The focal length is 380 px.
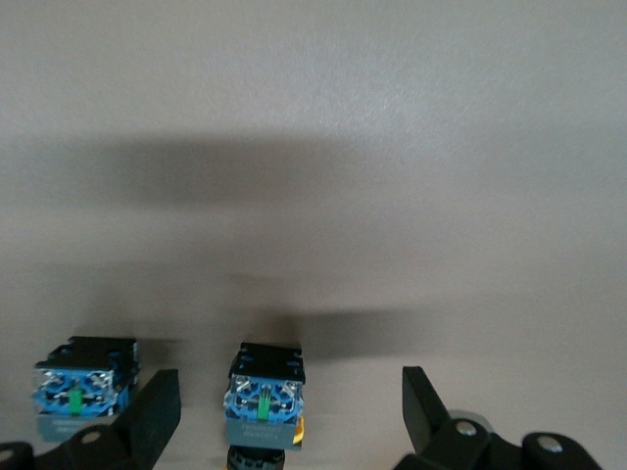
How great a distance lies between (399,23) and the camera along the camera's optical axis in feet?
0.532

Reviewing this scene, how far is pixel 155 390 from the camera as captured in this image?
129mm

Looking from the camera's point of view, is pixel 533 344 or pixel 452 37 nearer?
pixel 452 37

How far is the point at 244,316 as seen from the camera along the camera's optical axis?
195mm

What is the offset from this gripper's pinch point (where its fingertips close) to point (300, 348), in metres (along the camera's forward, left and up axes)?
(0.037, -0.003, 0.001)

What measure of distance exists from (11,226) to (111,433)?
12.6 cm

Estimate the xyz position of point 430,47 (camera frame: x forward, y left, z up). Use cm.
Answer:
(16.5, -5.0, 8.3)

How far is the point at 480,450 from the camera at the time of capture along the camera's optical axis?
0.312 ft

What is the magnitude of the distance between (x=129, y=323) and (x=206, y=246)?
0.192 feet

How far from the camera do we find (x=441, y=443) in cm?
9.8

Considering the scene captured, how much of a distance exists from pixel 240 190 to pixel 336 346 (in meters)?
0.095

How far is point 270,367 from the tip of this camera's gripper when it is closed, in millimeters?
23

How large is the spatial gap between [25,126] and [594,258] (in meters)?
0.280

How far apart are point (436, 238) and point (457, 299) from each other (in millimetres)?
36

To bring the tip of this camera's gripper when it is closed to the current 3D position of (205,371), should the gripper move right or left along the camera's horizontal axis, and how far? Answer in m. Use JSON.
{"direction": "left", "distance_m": 0.048}

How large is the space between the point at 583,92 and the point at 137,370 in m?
0.257

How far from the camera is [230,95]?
16.6 cm

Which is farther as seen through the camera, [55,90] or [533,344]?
[533,344]

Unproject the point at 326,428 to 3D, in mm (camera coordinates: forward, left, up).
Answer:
(214, -6, -109)

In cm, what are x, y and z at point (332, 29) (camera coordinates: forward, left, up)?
(16.2, -0.7, 8.9)

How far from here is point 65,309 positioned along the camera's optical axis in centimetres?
18.8

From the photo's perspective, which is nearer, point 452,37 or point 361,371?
point 452,37

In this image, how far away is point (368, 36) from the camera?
6.42 inches

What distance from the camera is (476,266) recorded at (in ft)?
0.633

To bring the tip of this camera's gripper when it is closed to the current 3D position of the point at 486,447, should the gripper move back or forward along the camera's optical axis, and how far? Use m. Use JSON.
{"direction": "back", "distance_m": 0.066}
